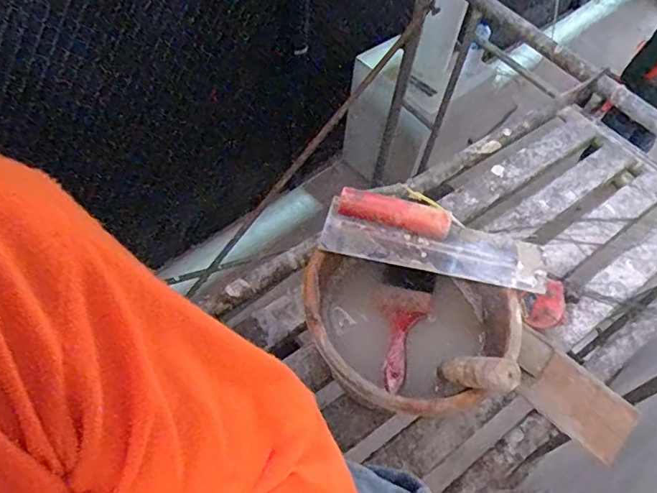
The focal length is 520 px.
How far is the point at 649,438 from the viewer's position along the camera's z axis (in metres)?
1.51

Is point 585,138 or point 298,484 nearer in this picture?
point 298,484

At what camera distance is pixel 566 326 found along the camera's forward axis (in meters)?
0.88

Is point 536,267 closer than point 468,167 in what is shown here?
Yes

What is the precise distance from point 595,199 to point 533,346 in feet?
1.25

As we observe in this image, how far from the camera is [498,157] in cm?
109.7

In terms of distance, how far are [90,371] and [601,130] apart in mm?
1257

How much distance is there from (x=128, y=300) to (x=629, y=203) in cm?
107.9

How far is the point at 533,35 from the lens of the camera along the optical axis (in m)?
1.33

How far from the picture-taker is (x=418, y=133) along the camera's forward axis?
2079 mm

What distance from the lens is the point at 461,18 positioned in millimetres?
2490

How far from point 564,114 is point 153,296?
1.19 m

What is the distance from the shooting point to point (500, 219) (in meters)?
1.00

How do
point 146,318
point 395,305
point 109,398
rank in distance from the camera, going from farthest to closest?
point 395,305 → point 146,318 → point 109,398

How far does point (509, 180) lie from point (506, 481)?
1.71m

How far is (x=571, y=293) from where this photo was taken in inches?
34.48

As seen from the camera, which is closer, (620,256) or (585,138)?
(620,256)

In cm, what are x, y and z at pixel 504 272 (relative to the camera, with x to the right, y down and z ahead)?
(22.9, 3.4, 67.9)

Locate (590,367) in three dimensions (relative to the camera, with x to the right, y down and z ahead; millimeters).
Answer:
(431, 199, 858)

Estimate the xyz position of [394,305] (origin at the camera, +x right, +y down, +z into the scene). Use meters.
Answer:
(0.094, 0.084, 0.744)

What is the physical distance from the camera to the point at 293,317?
86.3cm

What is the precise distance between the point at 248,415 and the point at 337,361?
1.113ft

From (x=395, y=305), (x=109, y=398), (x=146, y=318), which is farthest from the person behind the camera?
(x=395, y=305)
